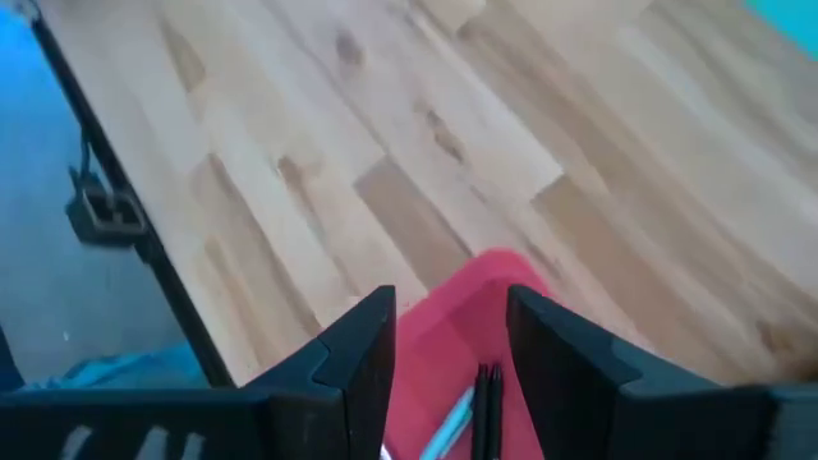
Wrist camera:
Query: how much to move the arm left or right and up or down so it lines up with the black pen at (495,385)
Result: Right by 1.7 inches and down by 5.6 inches.
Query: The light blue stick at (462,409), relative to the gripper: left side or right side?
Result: Right.
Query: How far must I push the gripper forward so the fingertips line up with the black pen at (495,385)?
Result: Around 5.2 inches.
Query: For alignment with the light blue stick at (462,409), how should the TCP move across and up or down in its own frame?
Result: Right by 0.8 inches and down by 6.4 inches.
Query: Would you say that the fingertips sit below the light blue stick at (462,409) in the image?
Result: No.
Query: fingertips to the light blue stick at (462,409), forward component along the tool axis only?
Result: Around 5.2 inches.
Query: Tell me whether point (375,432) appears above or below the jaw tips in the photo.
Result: Below.
